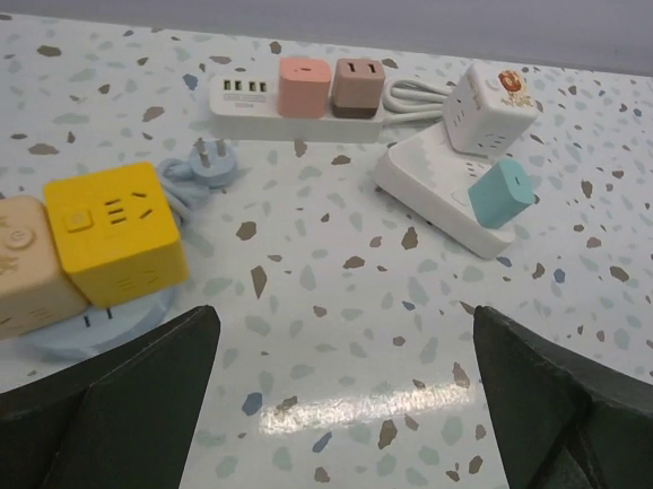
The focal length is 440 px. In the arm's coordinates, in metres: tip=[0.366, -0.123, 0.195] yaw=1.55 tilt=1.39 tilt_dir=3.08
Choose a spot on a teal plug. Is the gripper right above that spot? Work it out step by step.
Teal plug: pixel (501, 191)
Spot straight below the gripper: (297, 413)
Offset right in the picture ≈ 0.144 m
Offset up in the picture ≈ 0.161 m
Picture right, in the arm's axes = (cos(yaw), sin(yaw)) = (cos(1.55), sin(1.55)) = (0.021, 1.000)
Picture up, in the arm's axes = (-sin(yaw), cos(yaw)) = (-1.000, 0.021)
Move = offset right * picture right + offset up * picture up = 0.144 * (0.021, 1.000) + 0.161 * (-1.000, 0.021) = (-0.158, 0.147) m
New position = tip + move = (0.366, -0.123) + (-0.158, 0.147) = (0.208, 0.024) m
Distance to move = sqrt((-0.158)^2 + 0.147^2) = 0.216 m
Lined up (within 0.02 m)? 0.216 >= 0.02, so no
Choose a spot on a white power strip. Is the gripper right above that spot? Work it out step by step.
White power strip: pixel (424, 177)
Spot straight below the gripper: (297, 413)
Offset right in the picture ≈ 0.088 m
Offset up in the picture ≈ 0.183 m
Picture right, in the arm's axes = (cos(yaw), sin(yaw)) = (cos(1.55), sin(1.55)) = (0.021, 1.000)
Picture up, in the arm's axes = (-sin(yaw), cos(yaw)) = (-1.000, 0.021)
Move = offset right * picture right + offset up * picture up = 0.088 * (0.021, 1.000) + 0.183 * (-1.000, 0.021) = (-0.181, 0.092) m
New position = tip + move = (0.366, -0.123) + (-0.181, 0.092) = (0.185, -0.031) m
Distance to move = sqrt((-0.181)^2 + 0.092^2) = 0.203 m
Lined up (within 0.02 m)? 0.203 >= 0.02, so no
